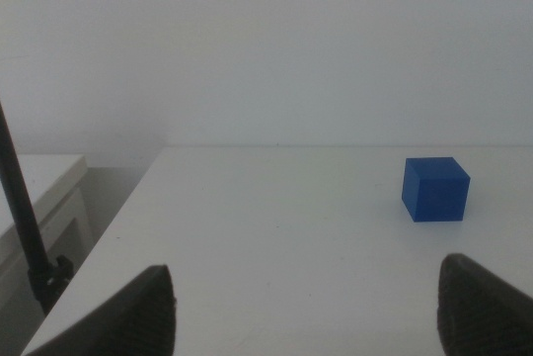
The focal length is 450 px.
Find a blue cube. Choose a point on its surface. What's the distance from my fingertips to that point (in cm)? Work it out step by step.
Where the fingertips would meet: pixel (310, 294), depth ≈ 11.9 cm
Blue cube: pixel (435, 189), depth ≈ 44.5 cm
Forward = object depth − fingertip depth = 44.5 − 11.9 = 32.6 cm
Right of the fingertips ≈ 13.5 cm
Down from the fingertips ≈ -2.0 cm
Straight-line distance = √(forward² + right² + down²) = √(32.6² + 13.5² + (-2.0)²) = 35.3 cm
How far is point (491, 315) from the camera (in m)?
0.091
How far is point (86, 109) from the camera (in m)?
0.634
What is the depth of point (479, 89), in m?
0.606
